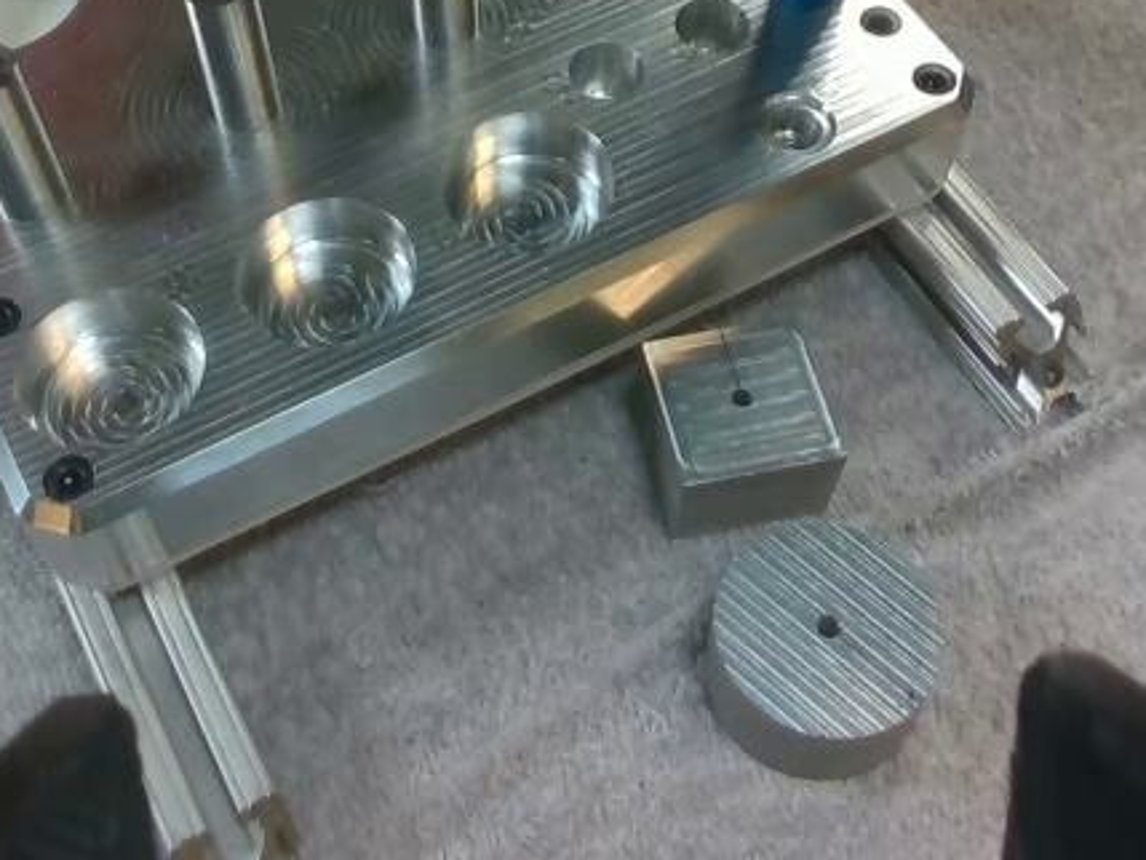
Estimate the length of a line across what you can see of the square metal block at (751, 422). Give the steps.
Actual size: about 4.2 cm
Edge pixels: (652, 443), (827, 407)
Size in the image = sqrt((827 - 652)^2 + (443 - 407)^2) = 179 px
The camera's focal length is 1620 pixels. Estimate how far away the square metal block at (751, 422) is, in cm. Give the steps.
Depth = focal length * actual size / size in the image = 1620 * 4.2 / 179 = 38.0 cm
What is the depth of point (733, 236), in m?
0.387
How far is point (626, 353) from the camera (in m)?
0.421
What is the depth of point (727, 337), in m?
0.392
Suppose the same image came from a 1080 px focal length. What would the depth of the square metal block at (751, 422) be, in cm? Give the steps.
Depth = focal length * actual size / size in the image = 1080 * 4.2 / 179 = 25.3 cm
